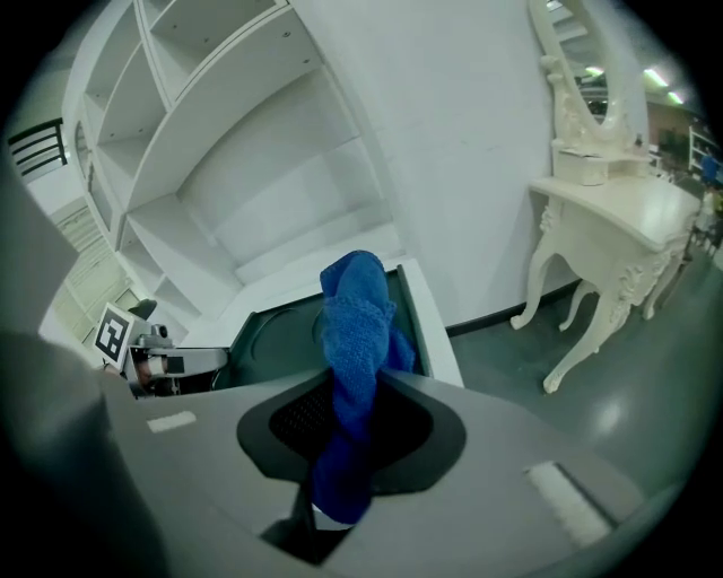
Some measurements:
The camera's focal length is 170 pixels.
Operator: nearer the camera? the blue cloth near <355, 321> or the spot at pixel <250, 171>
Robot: the blue cloth near <355, 321>
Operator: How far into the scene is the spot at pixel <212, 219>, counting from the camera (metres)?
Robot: approximately 0.538 metres
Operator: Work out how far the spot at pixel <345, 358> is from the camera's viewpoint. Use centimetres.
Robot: approximately 8.2 centimetres
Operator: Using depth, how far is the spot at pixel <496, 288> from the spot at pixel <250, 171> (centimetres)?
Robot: approximately 111.1 centimetres
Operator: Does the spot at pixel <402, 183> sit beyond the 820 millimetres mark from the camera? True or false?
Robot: false
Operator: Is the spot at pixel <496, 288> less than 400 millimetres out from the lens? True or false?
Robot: false
